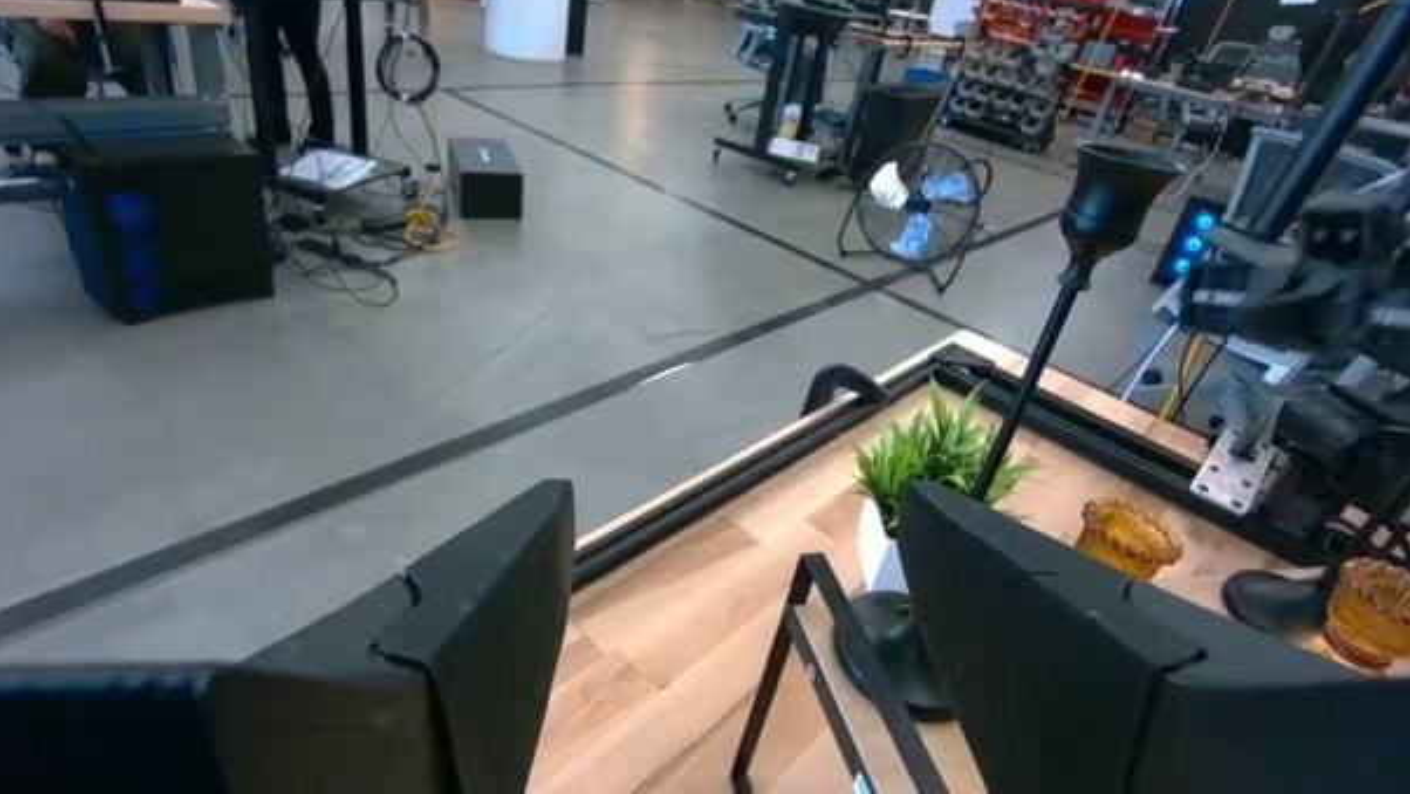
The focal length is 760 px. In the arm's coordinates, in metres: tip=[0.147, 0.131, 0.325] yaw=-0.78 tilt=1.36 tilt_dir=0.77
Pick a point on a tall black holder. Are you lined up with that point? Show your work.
Tall black holder: at (1125, 174)
Spot straight below the gripper: below the picture
Error right in the picture ≈ 0.132 m
Error up in the picture ≈ 0.156 m
Picture right, in the arm's axes = (cos(yaw), sin(yaw)) = (cos(-0.78), sin(-0.78)) = (0.711, -0.703)
Picture up, in the arm's axes = (-sin(yaw), cos(yaw)) = (0.703, 0.711)
Move = error right * picture right + error up * picture up = 0.132 * (0.711, -0.703) + 0.156 * (0.703, 0.711) = (0.204, 0.018) m
New position = tip + move = (0.147, 0.131) + (0.204, 0.018) = (0.351, 0.149) m
Distance to move = sqrt(0.204^2 + 0.018^2) = 0.205 m
Lined up (within 0.02 m)? 0.205 >= 0.02, so no
